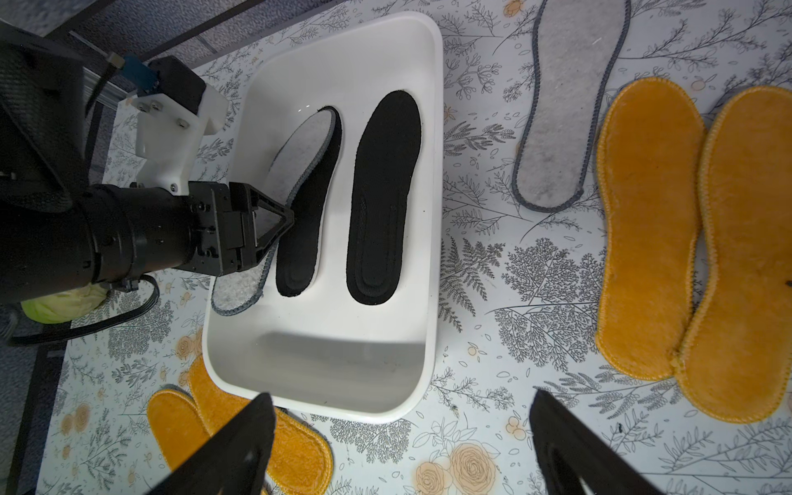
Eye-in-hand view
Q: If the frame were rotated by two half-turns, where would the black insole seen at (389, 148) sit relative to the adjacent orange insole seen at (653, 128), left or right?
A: Left.
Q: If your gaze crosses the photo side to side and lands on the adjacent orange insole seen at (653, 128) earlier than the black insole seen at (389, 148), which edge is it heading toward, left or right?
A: Left.
